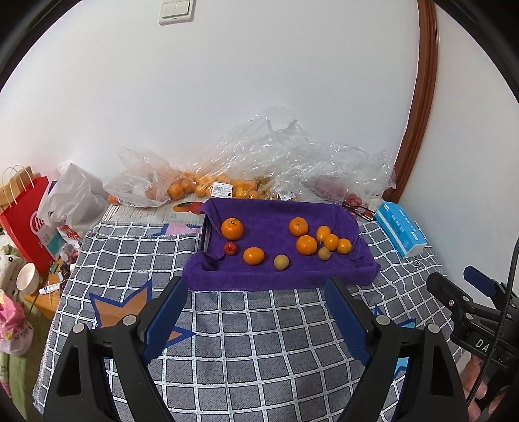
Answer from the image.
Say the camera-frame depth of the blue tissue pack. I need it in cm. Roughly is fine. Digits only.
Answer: 39
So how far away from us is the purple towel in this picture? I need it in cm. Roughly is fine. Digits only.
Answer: 31
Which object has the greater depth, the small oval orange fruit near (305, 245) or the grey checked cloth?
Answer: small oval orange fruit
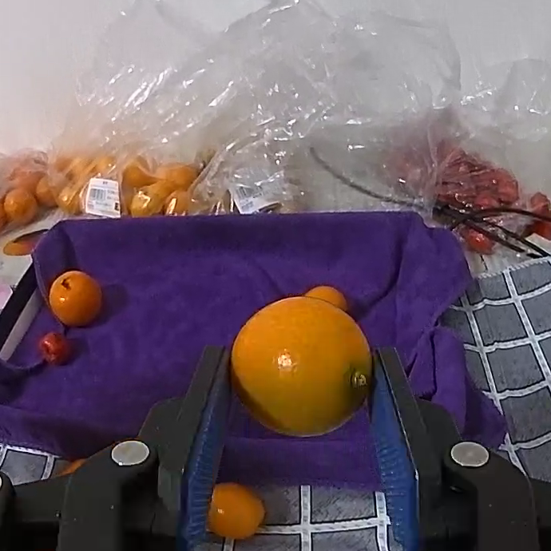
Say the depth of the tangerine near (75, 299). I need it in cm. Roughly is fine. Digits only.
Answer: 34
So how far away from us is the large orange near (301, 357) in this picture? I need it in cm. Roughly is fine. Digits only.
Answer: 10
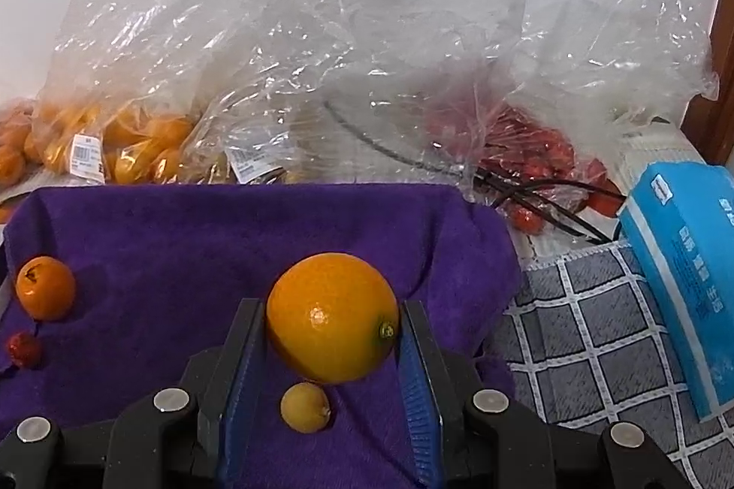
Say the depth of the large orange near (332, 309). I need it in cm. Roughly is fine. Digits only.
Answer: 10
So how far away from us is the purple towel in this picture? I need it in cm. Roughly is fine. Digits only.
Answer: 30
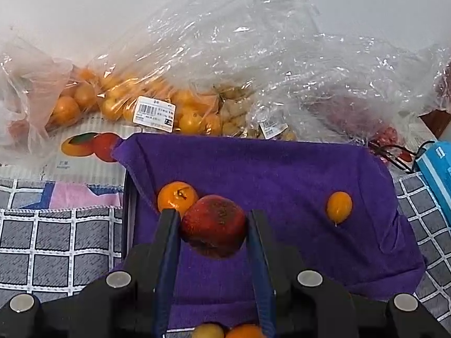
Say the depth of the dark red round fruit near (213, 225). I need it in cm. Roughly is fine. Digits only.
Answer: 11
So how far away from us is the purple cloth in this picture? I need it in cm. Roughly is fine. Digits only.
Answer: 33
